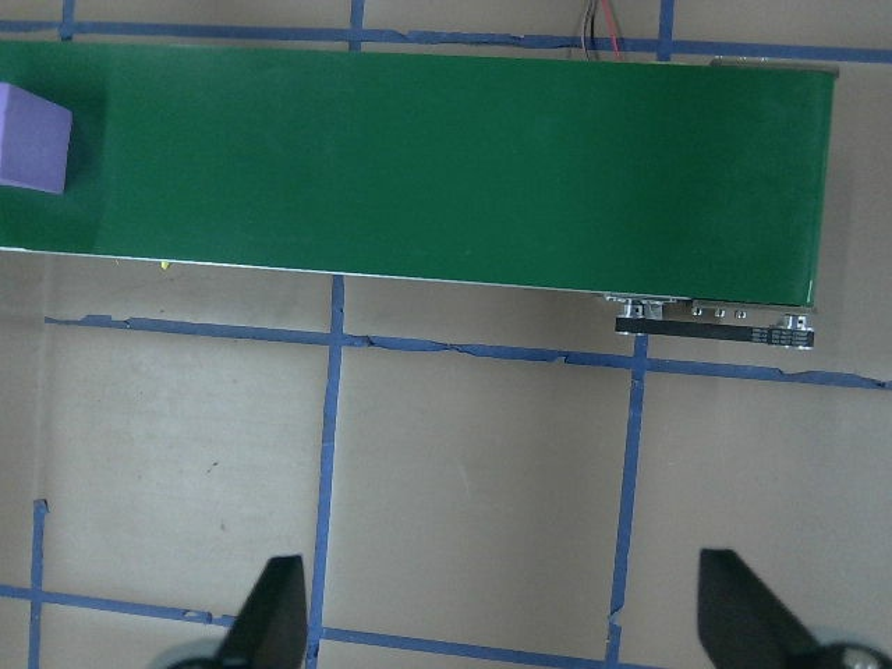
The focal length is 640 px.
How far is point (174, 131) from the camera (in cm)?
45.0
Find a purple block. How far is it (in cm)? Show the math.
Position in the image: (35, 126)
Edges: (26, 187), (36, 97)
Size in pixels = √((36 - 26)² + (187 - 97)²) = 91 px
Actual size ≈ 6.0 cm
Depth = focal length · actual size / size in pixels = 640 · 6.0 / 91 = 42.2 cm
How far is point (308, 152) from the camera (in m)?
0.442
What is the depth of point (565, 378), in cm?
50.6
